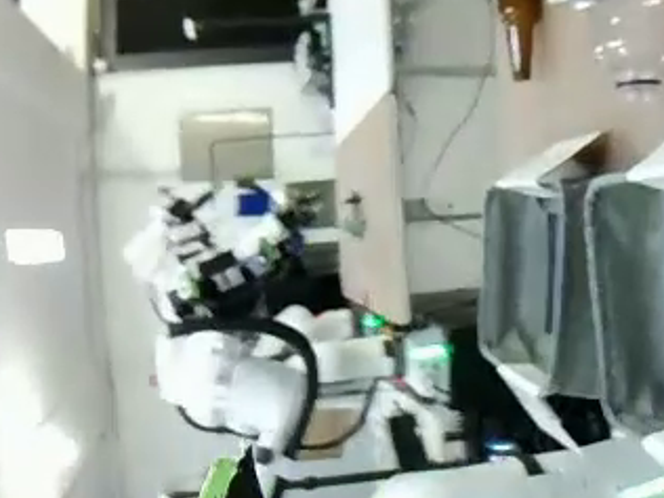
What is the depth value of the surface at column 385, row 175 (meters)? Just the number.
2.180

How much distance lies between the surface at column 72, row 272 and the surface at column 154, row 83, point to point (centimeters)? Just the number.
143.8

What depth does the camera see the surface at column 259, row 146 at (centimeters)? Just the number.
550.8

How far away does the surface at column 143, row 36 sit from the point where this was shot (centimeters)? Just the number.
519.0

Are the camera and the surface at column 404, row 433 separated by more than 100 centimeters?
yes

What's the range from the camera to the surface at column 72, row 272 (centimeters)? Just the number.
480.7

